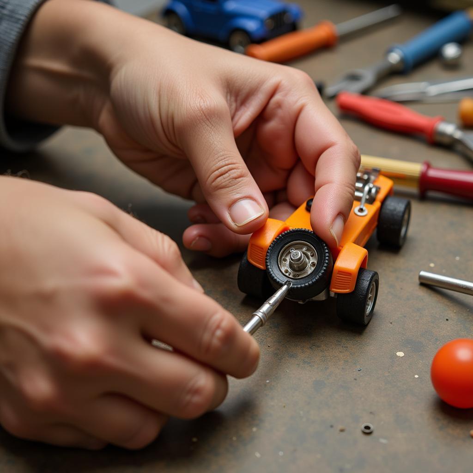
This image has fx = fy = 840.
| distance between the silver screwdriver shaft at 267,309 and the orange handled tool at 316,37 | 290 mm |
| the metal tool shaft at 368,20 → the spot at 341,155 length | 280 mm |
| the silver screwdriver shaft at 267,309 camera depth | 313 mm |
| the metal tool shaft at 368,20 z distance from camera | 598 mm |
| the orange handled tool at 316,37 to the spot at 47,196 depth separation | 272 mm |
| camera depth of the spot at 24,207 | 278 mm |
| range delta the spot at 372,112 minus the spot at 341,155 | 114 mm |
